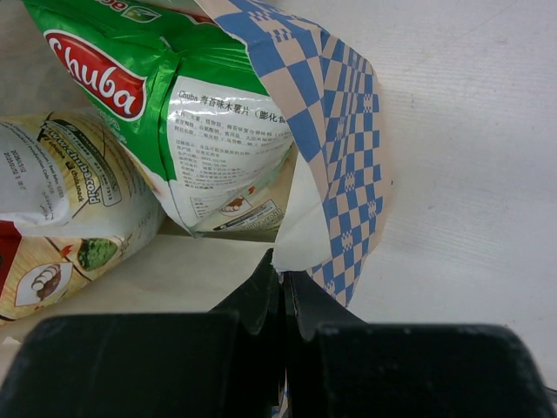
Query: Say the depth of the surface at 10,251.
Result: Around 17.9 cm.
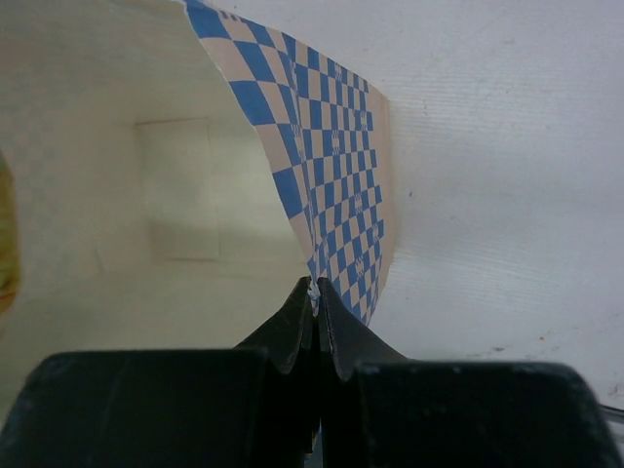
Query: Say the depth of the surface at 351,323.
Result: Around 9.9 cm.
